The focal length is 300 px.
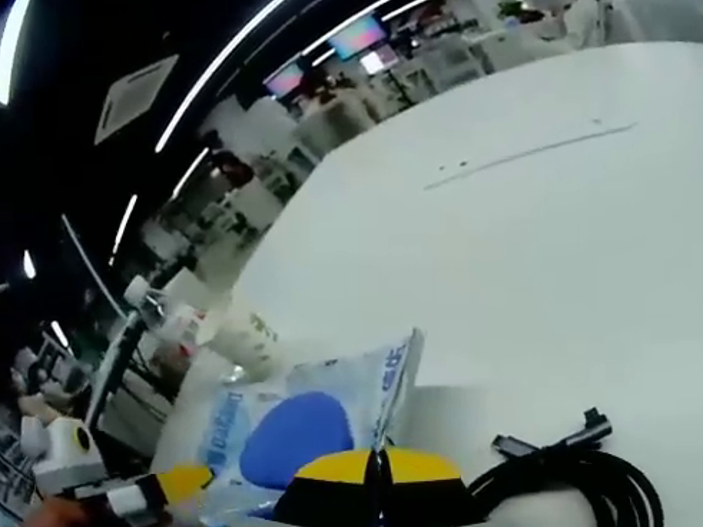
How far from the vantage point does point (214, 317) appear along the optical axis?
0.31 meters

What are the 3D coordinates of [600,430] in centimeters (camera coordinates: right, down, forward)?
(11.0, 6.9, 8.4)

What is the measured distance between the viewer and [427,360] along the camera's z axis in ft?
0.65

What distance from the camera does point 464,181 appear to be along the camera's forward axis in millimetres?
342

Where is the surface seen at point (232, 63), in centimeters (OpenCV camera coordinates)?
(-184.8, -313.8, 367.1)

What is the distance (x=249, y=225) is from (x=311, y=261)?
381.8cm

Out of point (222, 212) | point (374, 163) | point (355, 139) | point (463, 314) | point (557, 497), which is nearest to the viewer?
point (557, 497)

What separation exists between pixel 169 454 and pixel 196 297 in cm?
155.3

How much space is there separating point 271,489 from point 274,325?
0.25 metres

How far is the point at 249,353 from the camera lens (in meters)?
0.28

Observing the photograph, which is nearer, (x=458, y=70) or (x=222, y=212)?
(x=458, y=70)

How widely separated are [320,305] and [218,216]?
431.3 cm

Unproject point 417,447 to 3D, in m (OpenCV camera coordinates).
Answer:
(0.039, 0.109, 0.153)

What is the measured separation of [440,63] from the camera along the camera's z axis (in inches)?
95.39

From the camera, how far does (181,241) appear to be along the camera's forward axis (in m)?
4.80

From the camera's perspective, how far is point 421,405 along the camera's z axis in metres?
0.17

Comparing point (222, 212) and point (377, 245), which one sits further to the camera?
point (222, 212)

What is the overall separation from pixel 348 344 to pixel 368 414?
0.408ft

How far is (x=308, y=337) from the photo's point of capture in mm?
312

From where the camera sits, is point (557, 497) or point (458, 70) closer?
point (557, 497)

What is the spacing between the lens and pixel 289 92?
3073 mm

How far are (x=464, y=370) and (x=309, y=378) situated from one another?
108mm

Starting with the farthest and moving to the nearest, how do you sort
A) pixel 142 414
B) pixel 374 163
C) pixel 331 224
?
pixel 142 414
pixel 374 163
pixel 331 224
